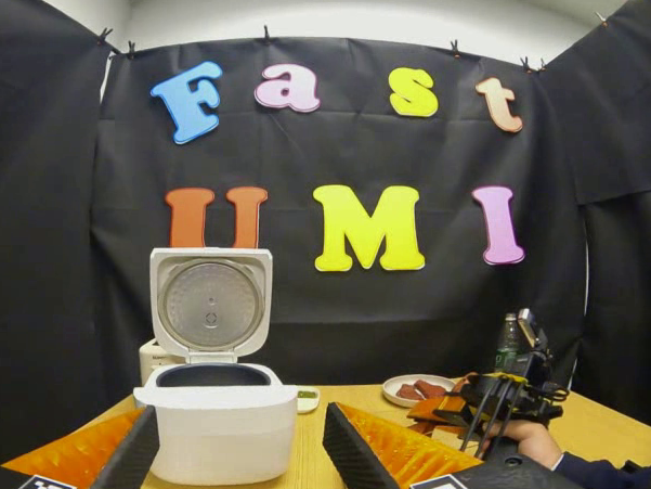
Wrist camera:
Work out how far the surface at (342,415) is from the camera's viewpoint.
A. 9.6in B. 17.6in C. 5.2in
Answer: C.
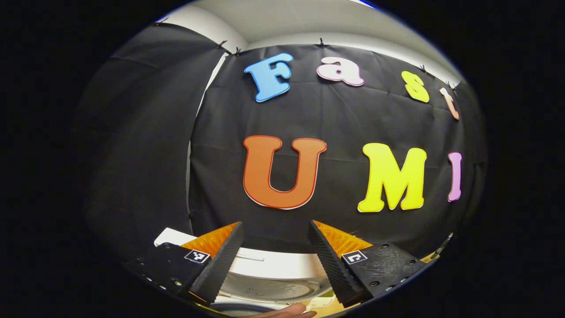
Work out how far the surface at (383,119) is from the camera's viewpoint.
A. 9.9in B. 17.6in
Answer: B.
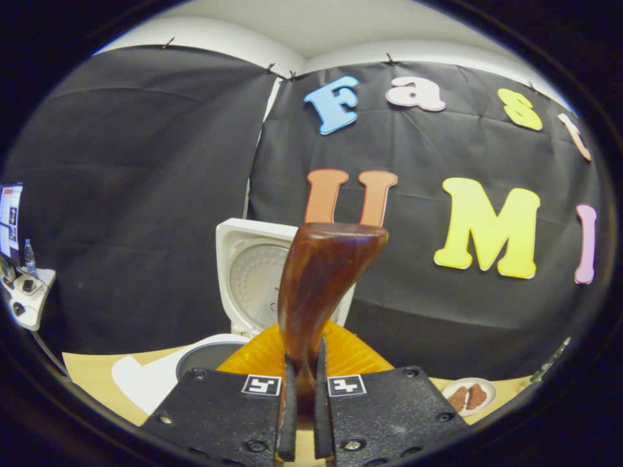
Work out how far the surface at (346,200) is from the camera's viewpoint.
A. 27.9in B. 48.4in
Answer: A.
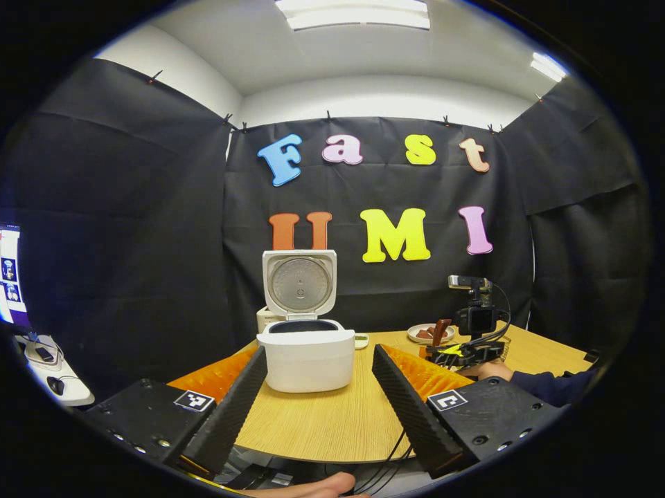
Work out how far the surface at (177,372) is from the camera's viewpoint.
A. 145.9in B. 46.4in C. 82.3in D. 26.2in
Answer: D.
